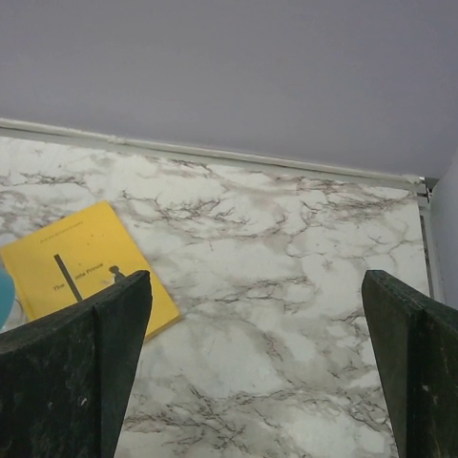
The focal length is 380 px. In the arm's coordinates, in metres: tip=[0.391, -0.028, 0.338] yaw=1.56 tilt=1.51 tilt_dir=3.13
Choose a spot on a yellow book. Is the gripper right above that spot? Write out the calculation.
Yellow book: at (64, 262)
Going straight down, the gripper lands at: (244, 419)
Offset right in the picture ≈ -0.238 m
Offset up in the picture ≈ 0.177 m
Picture right, in the arm's axes = (cos(yaw), sin(yaw)) = (cos(1.56), sin(1.56)) = (0.011, 1.000)
Picture up, in the arm's axes = (-sin(yaw), cos(yaw)) = (-1.000, 0.011)
Move = offset right × picture right + offset up × picture up = -0.238 × (0.011, 1.000) + 0.177 × (-1.000, 0.011) = (-0.180, -0.236) m
New position = tip + move = (0.391, -0.028) + (-0.180, -0.236) = (0.211, -0.264) m
Distance to move = √((-0.180)² + (-0.236)²) = 0.297 m
Lined up (within 0.02 m)? 0.297 ≥ 0.02, so no
